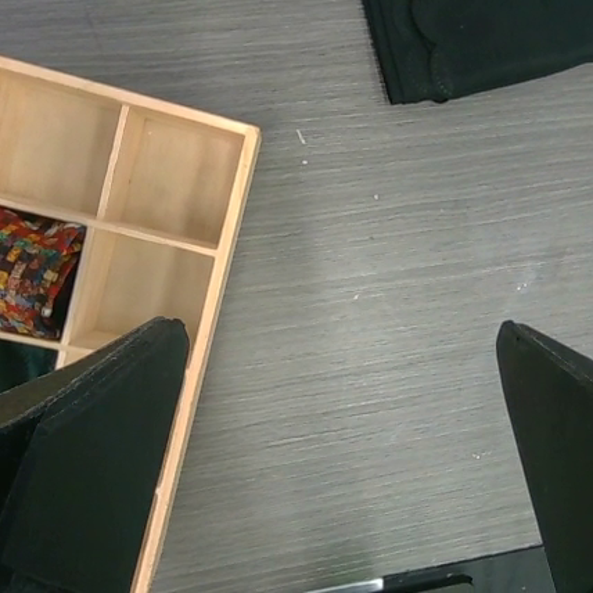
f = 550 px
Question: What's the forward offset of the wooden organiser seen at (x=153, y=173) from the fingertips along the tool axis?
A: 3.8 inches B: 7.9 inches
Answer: B

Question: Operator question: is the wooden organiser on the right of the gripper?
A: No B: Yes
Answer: A

